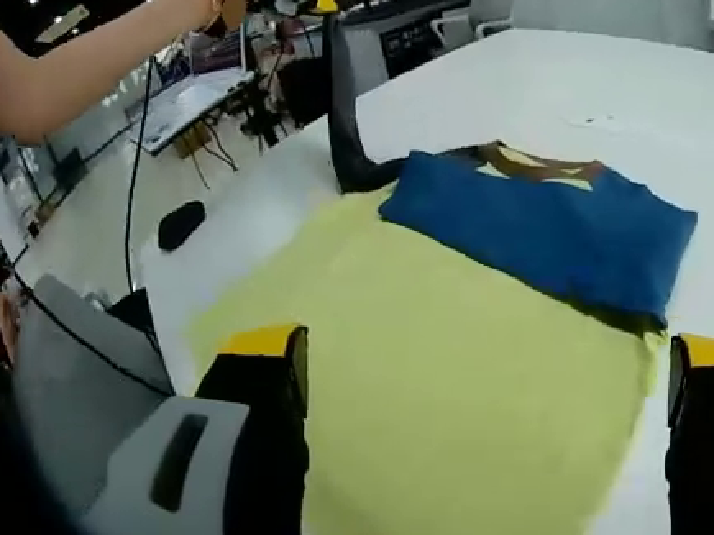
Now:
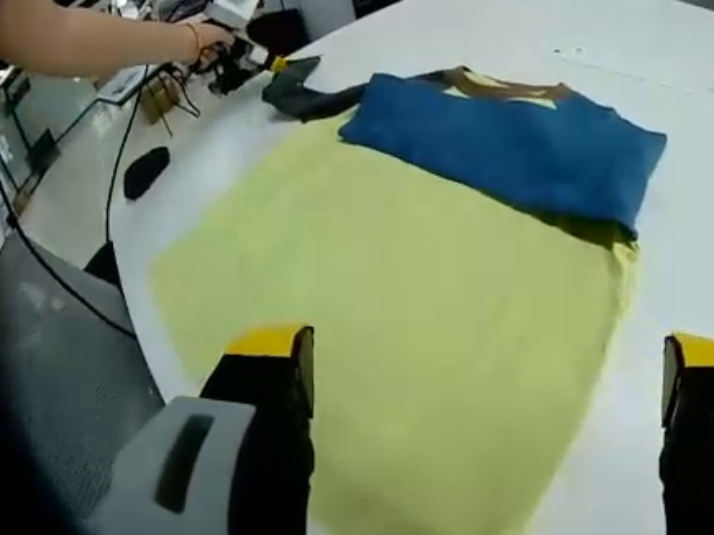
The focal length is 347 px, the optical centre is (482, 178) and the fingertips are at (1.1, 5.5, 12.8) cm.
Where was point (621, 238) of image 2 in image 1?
[651, 327]
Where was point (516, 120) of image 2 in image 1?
[551, 203]
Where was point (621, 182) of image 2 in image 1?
[653, 268]
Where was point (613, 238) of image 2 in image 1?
[644, 327]
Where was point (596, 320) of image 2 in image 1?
[624, 405]
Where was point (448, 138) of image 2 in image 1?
[486, 221]
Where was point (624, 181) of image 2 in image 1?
[656, 266]
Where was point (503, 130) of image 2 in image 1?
[539, 214]
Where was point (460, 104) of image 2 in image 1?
[496, 184]
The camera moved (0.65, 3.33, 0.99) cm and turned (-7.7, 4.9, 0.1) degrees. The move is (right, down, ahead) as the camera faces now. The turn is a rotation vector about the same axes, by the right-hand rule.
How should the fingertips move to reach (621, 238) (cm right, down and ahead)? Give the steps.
Same point in image 1: (651, 327)
Lens distortion: too large to triangulate
Depth by eye: about 21.6 cm
Right of the camera: about 9.3 cm
Down from the camera: about 4.0 cm
Offset = (right, down, depth) - fingertips = (9.3, 4.0, 21.6) - (1.1, 5.5, 12.8) = (8.2, -1.5, 8.8) cm
Would the fingertips close on that exact spot? no
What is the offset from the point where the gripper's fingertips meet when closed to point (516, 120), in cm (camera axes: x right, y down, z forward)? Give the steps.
Same point in image 1: (551, 203)
Lens distortion: small
With the camera's turn undone = (551, 203) rotated by (7.7, -4.9, -0.1) degrees = (521, 156)
Parallax in y = 156 - 120 = 36 px
Pixels from centre = 156 - 178 = -22 px
Depth = (focal length * move down - pixels from centre * move ahead) / parallax = (347 * 3.33 - (-22) * 0.99) / 36 = (1155.51 - (-21.78)) / 36 = 1177.29 / 36 = 32.7 cm
Right of the camera = (x - centre x) * depth / focal length = (516 - 482) * 32.7 / 347 = 3.2 cm
Down from the camera = (y - centre y) * depth / focal length = (120 - 178) * 32.7 / 347 = -5.5 cm
Offset = (right, down, depth) - fingertips = (3.2, -5.5, 32.7) - (1.1, 5.5, 12.8) = (2.1, -11.0, 19.9) cm
Would the fingertips close on that exact spot? no
